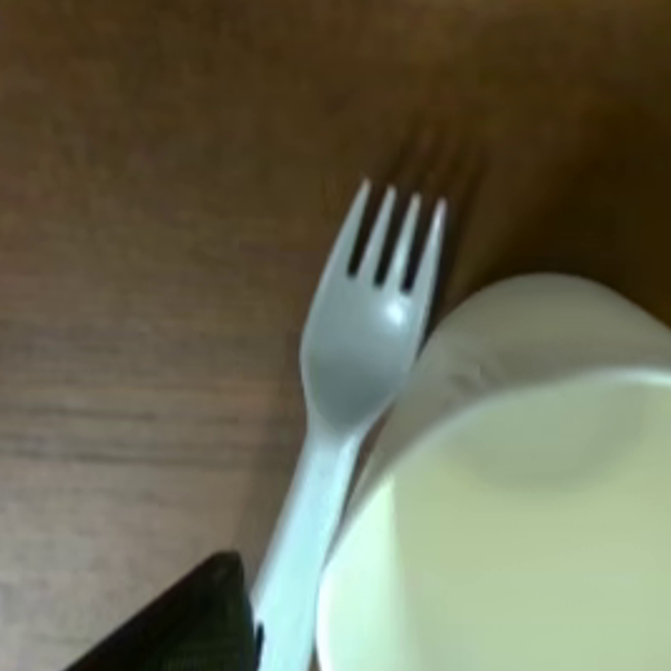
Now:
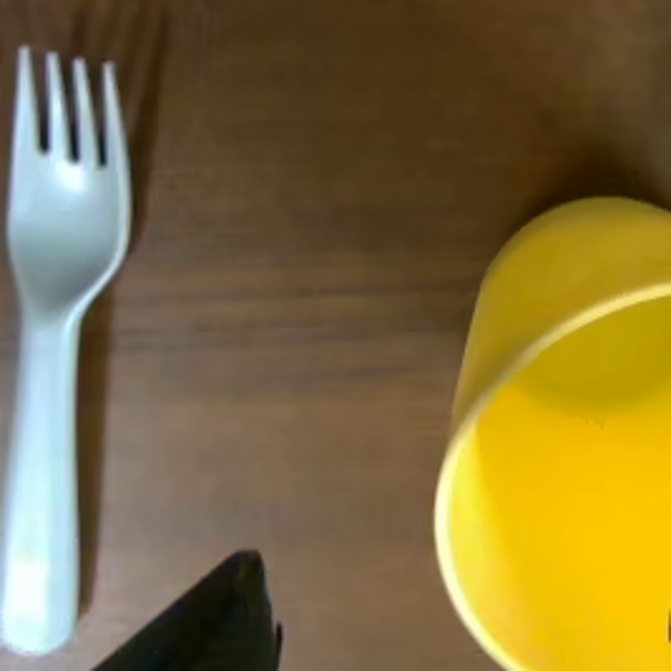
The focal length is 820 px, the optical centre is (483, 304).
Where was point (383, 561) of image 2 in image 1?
out of view
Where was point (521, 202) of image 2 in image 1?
out of view
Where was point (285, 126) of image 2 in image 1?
[582, 262]
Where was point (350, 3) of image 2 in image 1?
[663, 152]
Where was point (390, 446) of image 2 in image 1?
hidden
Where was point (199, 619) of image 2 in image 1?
on the gripper
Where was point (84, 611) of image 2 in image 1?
out of view
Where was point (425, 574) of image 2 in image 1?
out of view
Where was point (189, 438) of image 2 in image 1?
hidden
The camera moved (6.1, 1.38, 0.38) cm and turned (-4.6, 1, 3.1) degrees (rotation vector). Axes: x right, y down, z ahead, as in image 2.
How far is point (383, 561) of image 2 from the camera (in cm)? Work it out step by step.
Match in image 1: out of view, so can't triangulate
Estimated depth ≈ 22.0 cm
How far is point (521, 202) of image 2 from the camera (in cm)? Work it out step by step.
Match in image 1: out of view, so can't triangulate
Estimated depth ≈ 18.6 cm
